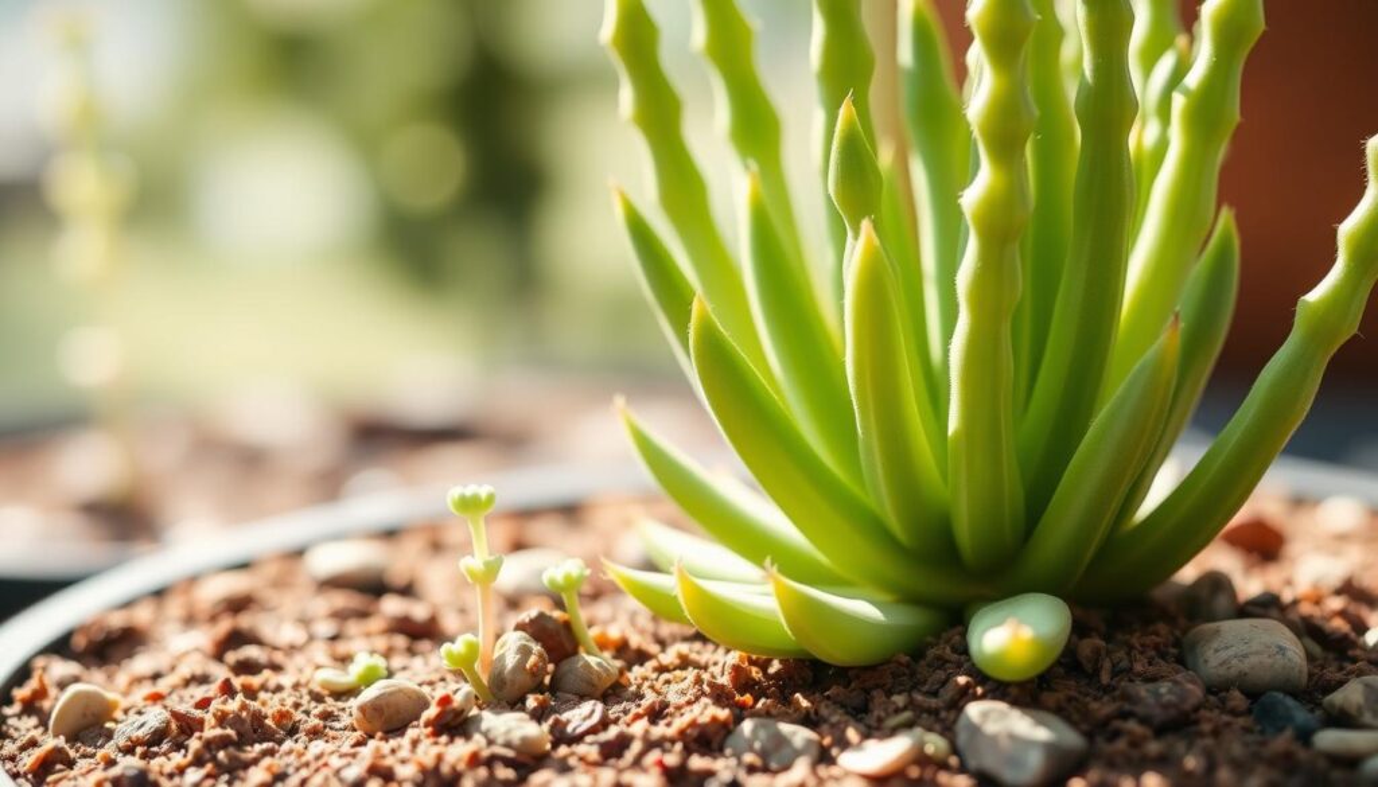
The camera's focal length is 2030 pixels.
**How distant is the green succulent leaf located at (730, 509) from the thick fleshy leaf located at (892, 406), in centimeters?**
about 3.9 centimeters

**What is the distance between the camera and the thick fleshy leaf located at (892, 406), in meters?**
about 0.290 meters

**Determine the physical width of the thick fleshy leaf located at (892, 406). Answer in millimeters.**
about 11 millimeters

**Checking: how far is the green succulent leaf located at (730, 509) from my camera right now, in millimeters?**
about 317 millimeters

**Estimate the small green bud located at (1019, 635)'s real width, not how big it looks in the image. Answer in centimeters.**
about 1.5 centimeters

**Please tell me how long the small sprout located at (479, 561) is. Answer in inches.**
about 1.1 inches

